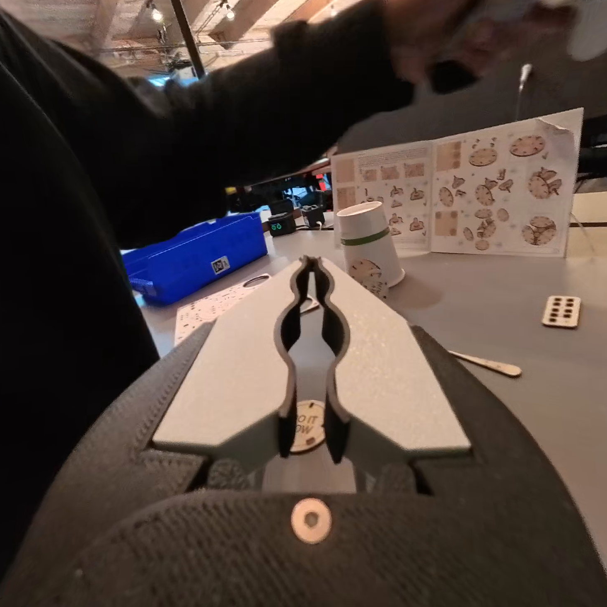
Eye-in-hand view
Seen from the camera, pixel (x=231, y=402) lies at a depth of 7.4 centimetres.
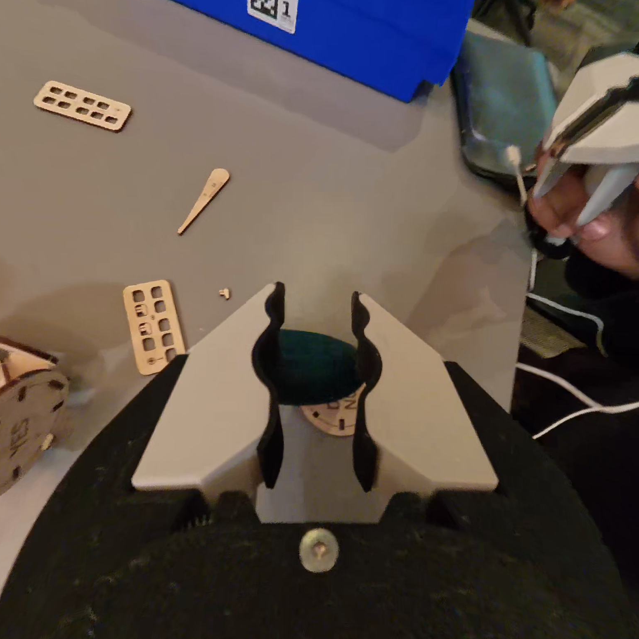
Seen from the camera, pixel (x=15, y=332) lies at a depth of 17.7 centimetres.
